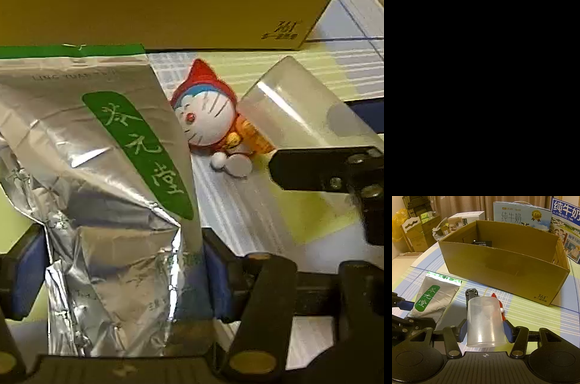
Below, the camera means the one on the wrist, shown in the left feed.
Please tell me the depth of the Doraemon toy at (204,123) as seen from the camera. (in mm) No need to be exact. 263
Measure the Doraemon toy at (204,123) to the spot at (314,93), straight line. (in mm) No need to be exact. 82
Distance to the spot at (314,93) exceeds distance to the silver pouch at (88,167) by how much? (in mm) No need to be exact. 66
